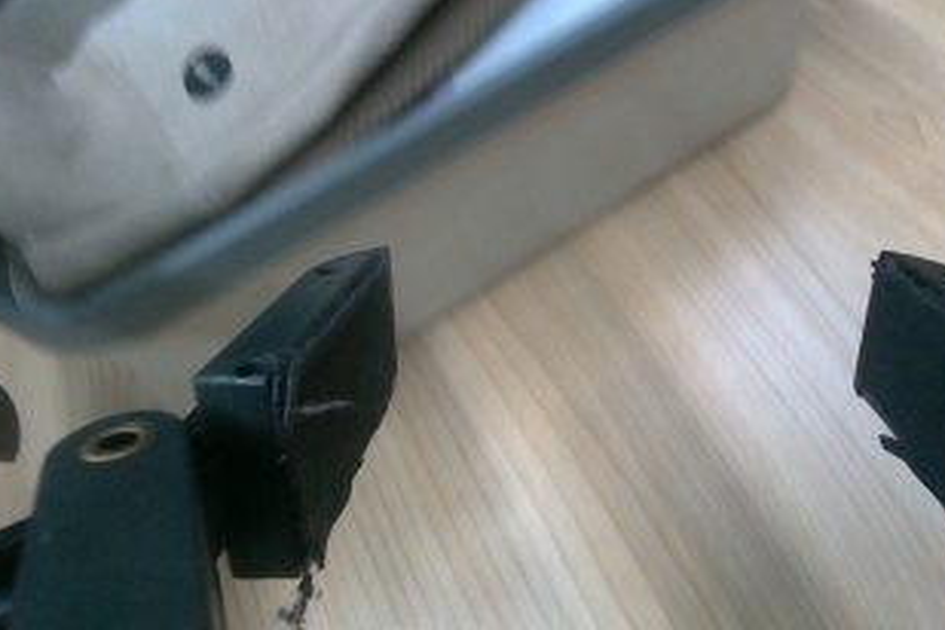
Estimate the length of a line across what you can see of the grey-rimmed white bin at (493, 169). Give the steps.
Real span ~ 23.5 cm
Opposite edges: (8, 326), (800, 23)
Apparent span = sqrt((800 - 8)**2 + (326 - 23)**2) = 848 px
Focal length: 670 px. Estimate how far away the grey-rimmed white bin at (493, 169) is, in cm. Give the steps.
Depth = focal length * real span / apparent span = 670 * 23.5 / 848 = 18.6 cm
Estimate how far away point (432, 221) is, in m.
0.186
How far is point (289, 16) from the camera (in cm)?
20.8
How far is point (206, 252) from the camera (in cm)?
14.9
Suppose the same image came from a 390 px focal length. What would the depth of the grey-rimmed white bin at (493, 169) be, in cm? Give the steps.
Depth = focal length * real span / apparent span = 390 * 23.5 / 848 = 10.8 cm
